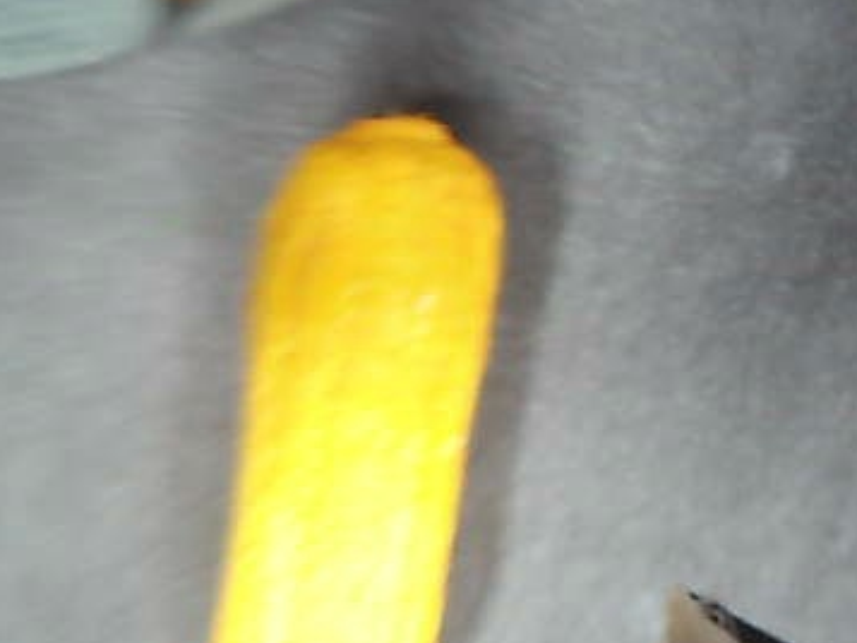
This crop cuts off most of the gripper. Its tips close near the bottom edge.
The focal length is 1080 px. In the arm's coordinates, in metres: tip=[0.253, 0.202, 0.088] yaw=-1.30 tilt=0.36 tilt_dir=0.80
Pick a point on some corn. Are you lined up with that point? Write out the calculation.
Corn: at (354, 507)
Going straight down, the gripper lands at: (360, 551)
Error right in the picture ≈ -0.001 m
Error up in the picture ≈ 0.008 m
Picture right, in the arm's axes = (cos(yaw), sin(yaw)) = (cos(-1.30), sin(-1.30)) = (0.267, -0.964)
Picture up, in the arm's axes = (-sin(yaw), cos(yaw)) = (0.964, 0.267)
Move = error right × picture right + error up × picture up = -0.001 × (0.267, -0.964) + 0.008 × (0.964, 0.267) = (0.007, 0.003) m
Goal = tip + move = (0.253, 0.202) + (0.007, 0.003) = (0.260, 0.205) m
Length of the move = √(0.007² + 0.003²) = 0.008 m
Lined up (within 0.02 m)? 0.008 < 0.02, so yes
